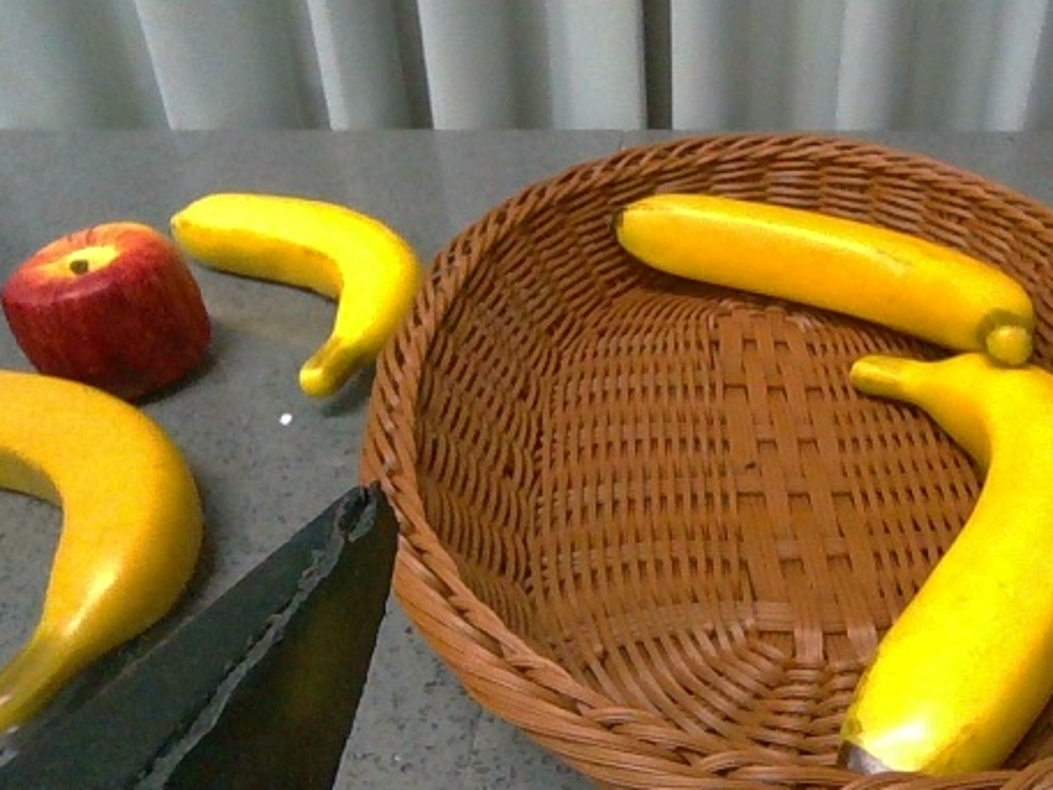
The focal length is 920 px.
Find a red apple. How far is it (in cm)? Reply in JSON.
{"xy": [105, 308], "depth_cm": 36.0}
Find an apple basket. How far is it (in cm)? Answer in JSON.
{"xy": [670, 532], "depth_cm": 30.3}
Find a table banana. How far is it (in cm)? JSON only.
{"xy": [54, 440], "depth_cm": 31.1}
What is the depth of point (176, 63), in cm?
64.9
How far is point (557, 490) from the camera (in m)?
0.318
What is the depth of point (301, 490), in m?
0.336
